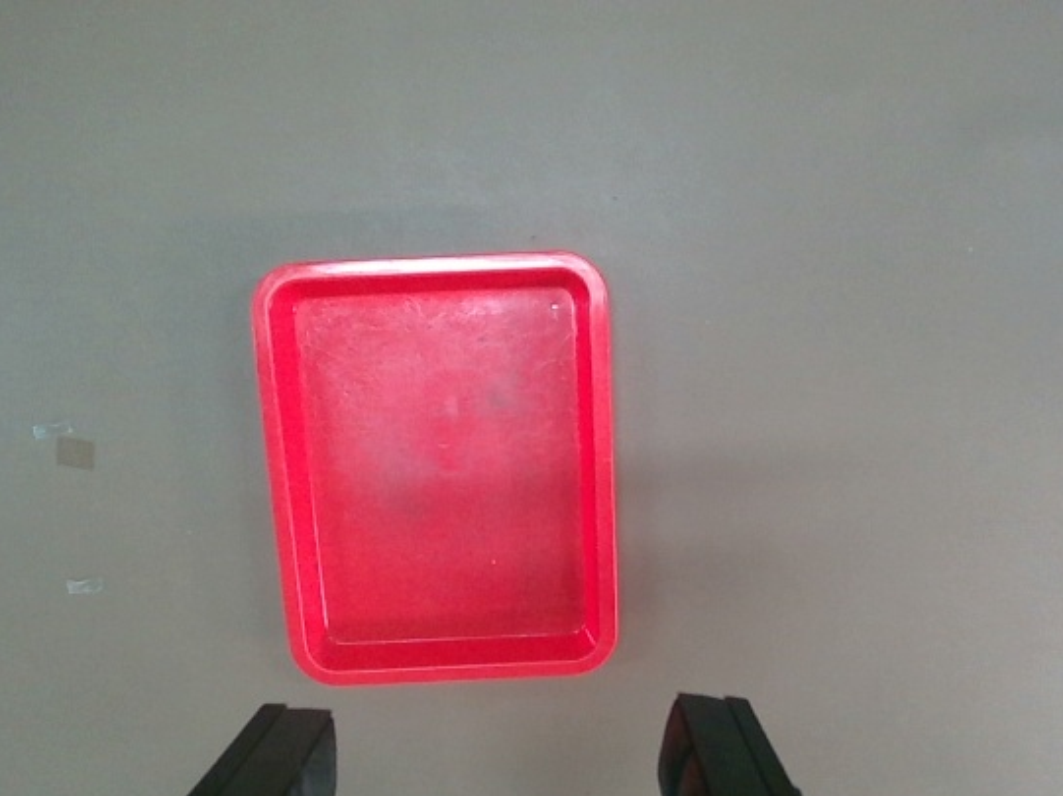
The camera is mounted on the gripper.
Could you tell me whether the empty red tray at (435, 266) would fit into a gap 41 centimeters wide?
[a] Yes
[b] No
a

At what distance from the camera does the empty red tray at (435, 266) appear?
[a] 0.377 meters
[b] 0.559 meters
b

